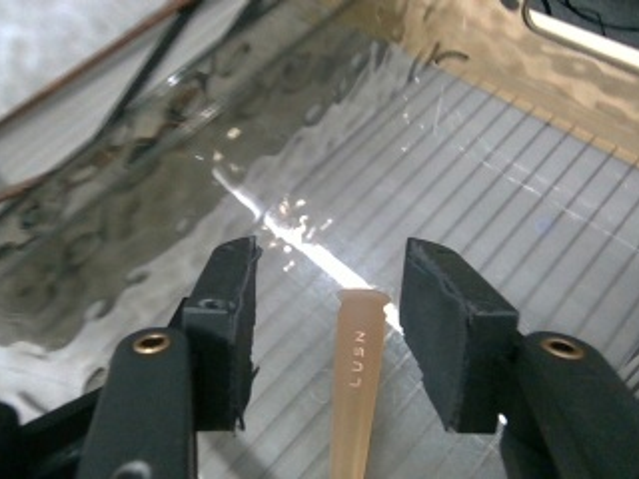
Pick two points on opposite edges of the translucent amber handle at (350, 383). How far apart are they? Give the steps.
Actual size ≈ 1.5 cm
Endpoints: (335, 382), (376, 386)
Size in pixels = √((376 - 335)² + (386 - 382)²) = 41 px
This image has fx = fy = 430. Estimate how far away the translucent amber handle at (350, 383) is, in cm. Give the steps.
Distance from the camera = focal length · actual size / size in pixels = 430 · 1.5 / 41 = 15.7 cm
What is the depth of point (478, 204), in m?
0.193
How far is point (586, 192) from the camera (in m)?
0.188
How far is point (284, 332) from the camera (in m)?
0.180
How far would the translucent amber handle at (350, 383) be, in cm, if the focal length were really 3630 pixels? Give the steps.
Distance from the camera = focal length · actual size / size in pixels = 3630 · 1.5 / 41 = 132.8 cm
